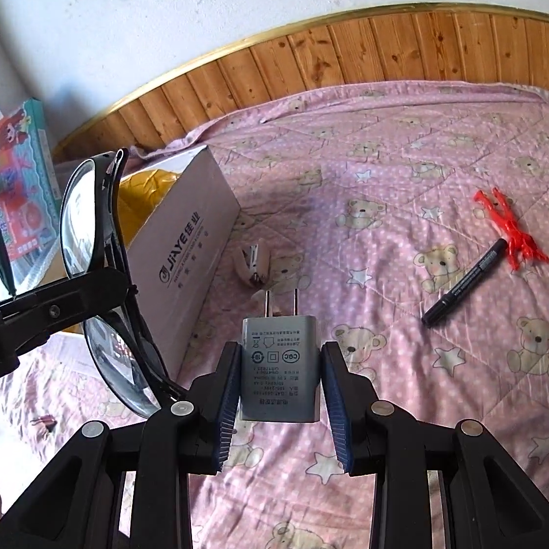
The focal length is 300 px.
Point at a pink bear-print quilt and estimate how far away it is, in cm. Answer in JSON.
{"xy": [357, 182], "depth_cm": 41.6}
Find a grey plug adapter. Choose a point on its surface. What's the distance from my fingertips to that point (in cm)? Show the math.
Where the fingertips would meet: at (280, 356), depth ≈ 12.9 cm
Grey plug adapter: at (281, 375), depth ≈ 10.9 cm
Forward = object depth - fingertip depth = 10.9 - 12.9 = -2.0 cm
Right of the fingertips ≈ 0.0 cm
Down from the fingertips ≈ 0.2 cm
Distance = √(forward² + right² + down²) = √((-2.0)² + 0.0² + 0.2²) = 2.0 cm
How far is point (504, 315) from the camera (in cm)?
21.9
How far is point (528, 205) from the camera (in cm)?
27.8
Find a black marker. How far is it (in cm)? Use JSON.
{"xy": [452, 298], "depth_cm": 24.2}
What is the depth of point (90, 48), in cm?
56.8
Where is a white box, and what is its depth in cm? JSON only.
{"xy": [174, 254], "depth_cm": 32.3}
